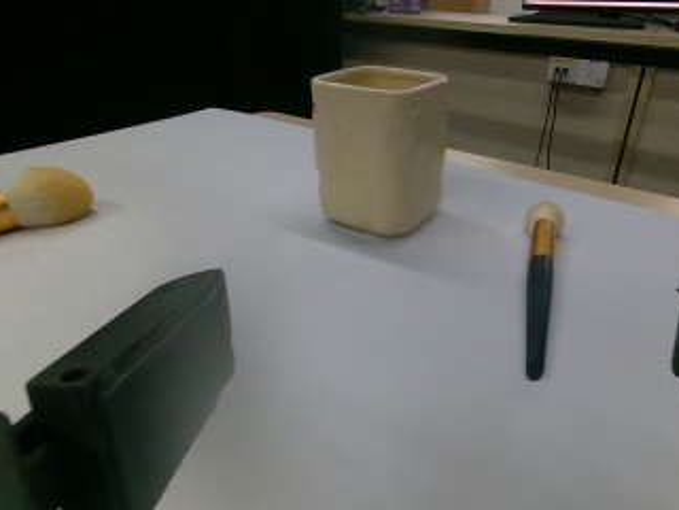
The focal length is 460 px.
Teleop here, how wide is the cup seen at [378, 117] so I can set the jaws?
The width of the cup seen at [378, 117] is 95 mm.
how far the small brush seen at [45, 198] from the cup seen at [378, 117]
The direct distance between the small brush seen at [45, 198] and the cup seen at [378, 117] works out to 254 mm.
What distance is the cup seen at [378, 117] from the camera at?
As far as I can tell, the cup seen at [378, 117] is 297 mm from the camera.
